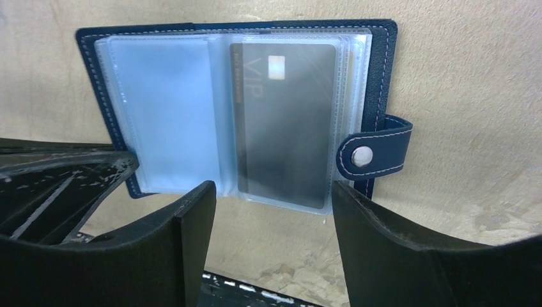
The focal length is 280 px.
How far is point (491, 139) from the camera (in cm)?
13.5
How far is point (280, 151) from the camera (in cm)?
14.9
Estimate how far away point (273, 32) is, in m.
0.13
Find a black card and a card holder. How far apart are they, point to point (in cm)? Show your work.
Black card: at (285, 75), depth ≈ 13.3 cm
Card holder: at (236, 103), depth ≈ 14.7 cm
Gap across the image ≈ 2.8 cm
Depth gap = 14.7 − 13.3 = 1.4 cm
Total distance = √(gap across the image² + depth gap²) = √(2.8² + 1.4²) = 3.1 cm
